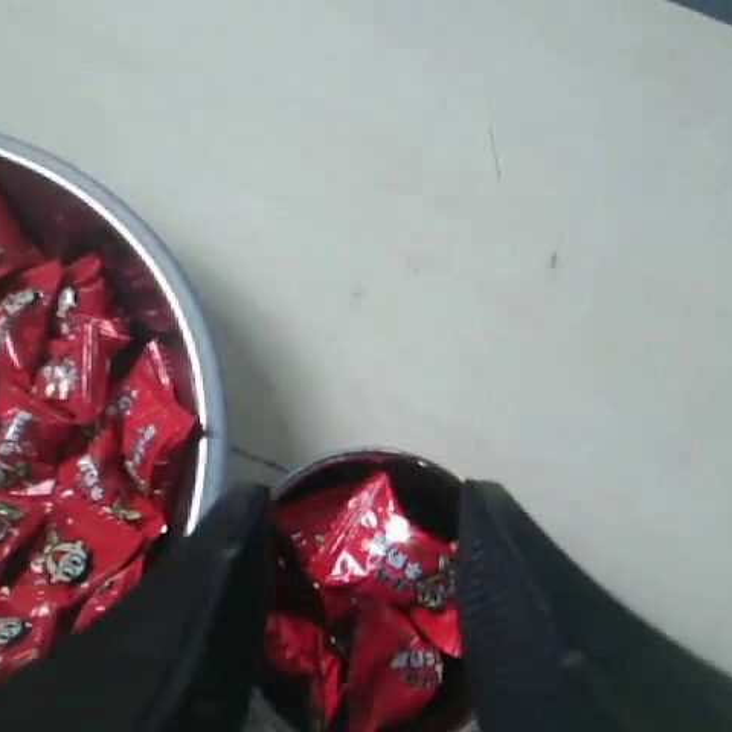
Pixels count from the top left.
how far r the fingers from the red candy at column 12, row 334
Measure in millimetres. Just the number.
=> 168
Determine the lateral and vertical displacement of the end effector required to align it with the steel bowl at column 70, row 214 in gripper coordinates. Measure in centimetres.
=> 9.8 to the left, 2.1 up
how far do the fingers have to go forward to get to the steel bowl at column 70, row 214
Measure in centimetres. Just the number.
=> 15.0
